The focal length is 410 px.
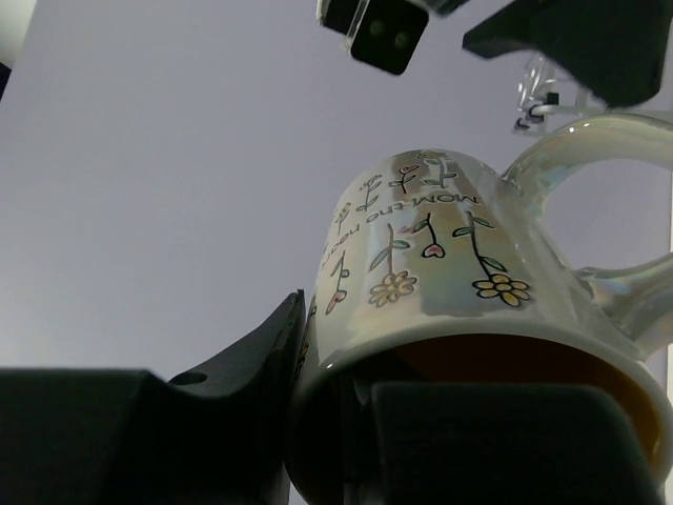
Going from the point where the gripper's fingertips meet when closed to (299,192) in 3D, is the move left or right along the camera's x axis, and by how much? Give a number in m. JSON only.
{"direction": "left", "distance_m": 0.053}

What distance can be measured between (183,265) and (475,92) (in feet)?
1.838

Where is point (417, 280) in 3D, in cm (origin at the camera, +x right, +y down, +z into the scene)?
(1.7, 0.5, 8.2)

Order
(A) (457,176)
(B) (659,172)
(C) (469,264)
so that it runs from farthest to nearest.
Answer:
(B) (659,172)
(A) (457,176)
(C) (469,264)

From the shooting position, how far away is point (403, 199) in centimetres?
10.8

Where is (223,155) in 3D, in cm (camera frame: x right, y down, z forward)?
(-19.3, -17.3, 71.2)

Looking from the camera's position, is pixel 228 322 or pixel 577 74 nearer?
pixel 577 74

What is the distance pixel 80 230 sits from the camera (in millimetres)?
721

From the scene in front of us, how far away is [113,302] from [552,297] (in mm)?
740

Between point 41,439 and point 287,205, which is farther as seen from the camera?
point 287,205

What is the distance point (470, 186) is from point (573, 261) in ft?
1.915

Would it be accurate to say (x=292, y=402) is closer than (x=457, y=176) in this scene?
Yes

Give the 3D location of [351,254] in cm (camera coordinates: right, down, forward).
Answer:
(0.4, 0.0, 10.2)

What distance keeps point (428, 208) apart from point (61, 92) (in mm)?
929

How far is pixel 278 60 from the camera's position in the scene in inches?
28.89

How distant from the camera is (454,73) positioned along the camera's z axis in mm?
682

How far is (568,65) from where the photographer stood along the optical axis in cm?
16.9

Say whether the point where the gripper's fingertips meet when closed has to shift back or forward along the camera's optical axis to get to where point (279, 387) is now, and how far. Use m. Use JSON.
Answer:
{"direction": "back", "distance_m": 0.061}

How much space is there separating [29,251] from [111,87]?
337 millimetres

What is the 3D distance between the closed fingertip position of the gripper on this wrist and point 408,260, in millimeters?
67

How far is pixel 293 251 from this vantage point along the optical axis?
0.663m

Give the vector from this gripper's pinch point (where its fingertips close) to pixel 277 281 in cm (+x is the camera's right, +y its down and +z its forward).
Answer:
(-8.6, 2.4, 50.8)

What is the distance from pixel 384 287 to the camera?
0.085 metres

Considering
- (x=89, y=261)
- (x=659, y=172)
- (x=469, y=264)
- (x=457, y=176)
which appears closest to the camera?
(x=469, y=264)

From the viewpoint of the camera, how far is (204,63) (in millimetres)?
752

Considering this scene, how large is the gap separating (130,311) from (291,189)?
13.21 inches

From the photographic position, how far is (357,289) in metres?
0.090
